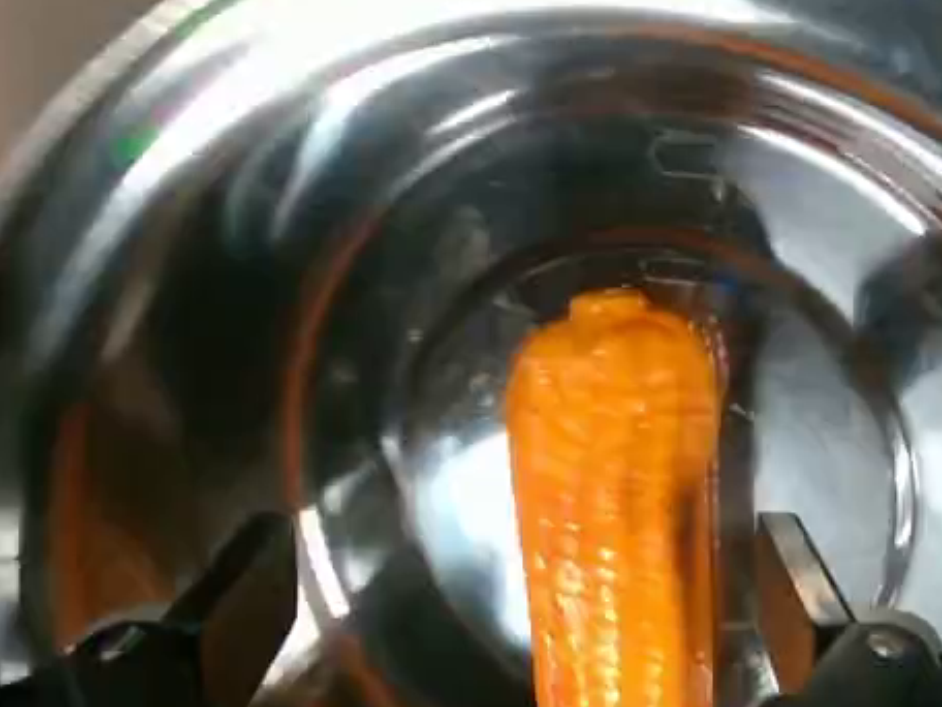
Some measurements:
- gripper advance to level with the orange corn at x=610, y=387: 2.1 cm
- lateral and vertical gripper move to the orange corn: 1.6 cm right, 2.0 cm up
